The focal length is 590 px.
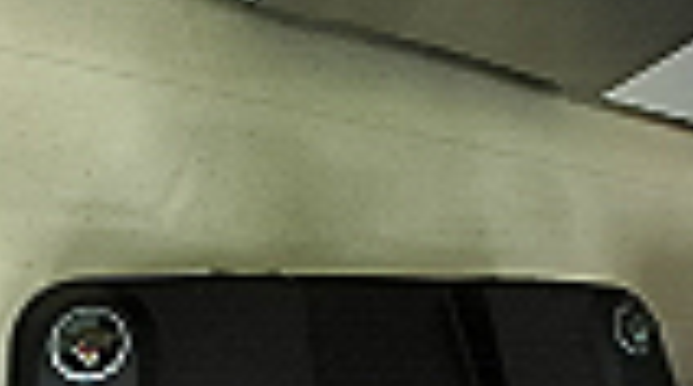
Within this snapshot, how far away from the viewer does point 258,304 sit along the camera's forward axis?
0.494 m

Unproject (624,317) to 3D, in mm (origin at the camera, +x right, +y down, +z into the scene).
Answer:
(295, 133, 636)

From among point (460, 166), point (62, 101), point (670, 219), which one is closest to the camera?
point (62, 101)

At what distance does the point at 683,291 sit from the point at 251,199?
85.5 cm

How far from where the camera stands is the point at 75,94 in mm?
771

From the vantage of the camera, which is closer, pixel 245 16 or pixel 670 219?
pixel 245 16

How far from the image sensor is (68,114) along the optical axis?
0.759 metres

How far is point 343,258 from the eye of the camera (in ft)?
2.809

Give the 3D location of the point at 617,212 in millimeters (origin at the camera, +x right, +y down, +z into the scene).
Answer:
(509, 38, 1137)

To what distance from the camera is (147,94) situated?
813 mm

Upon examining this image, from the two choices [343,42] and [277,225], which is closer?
[277,225]

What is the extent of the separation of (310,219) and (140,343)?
0.433 metres

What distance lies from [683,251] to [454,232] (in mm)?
538

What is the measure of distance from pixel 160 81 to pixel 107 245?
9.66 inches

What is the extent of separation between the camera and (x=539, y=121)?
44.39 inches

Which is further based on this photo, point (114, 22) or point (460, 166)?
point (460, 166)

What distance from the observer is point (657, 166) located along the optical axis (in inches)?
48.61

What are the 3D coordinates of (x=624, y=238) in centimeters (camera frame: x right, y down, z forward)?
(51.7, 8.7, 112.4)

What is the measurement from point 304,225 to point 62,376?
18.44 inches

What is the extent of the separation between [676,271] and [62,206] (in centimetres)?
108.3

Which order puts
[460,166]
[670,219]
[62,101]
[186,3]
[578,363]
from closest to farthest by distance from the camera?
[578,363], [62,101], [186,3], [460,166], [670,219]

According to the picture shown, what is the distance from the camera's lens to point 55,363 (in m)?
0.408

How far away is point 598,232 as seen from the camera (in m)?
1.098
